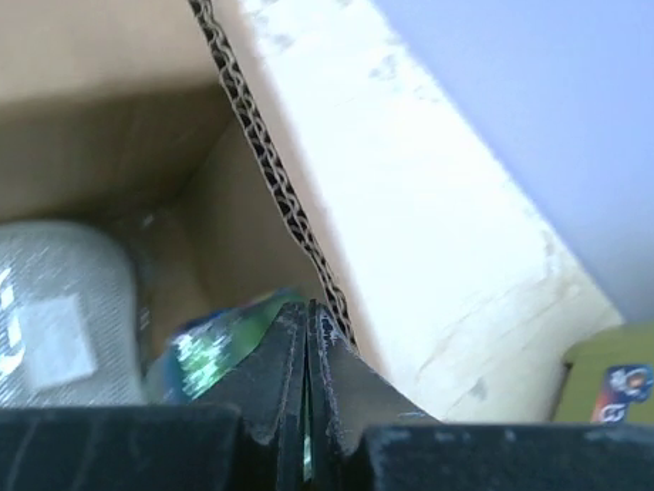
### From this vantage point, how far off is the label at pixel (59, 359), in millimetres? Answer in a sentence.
Along the camera's viewing axis, the label at pixel (59, 359) is 268 millimetres out.

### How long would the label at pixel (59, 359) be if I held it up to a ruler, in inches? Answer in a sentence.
In real life, the label at pixel (59, 359) is about 1.6 inches long.

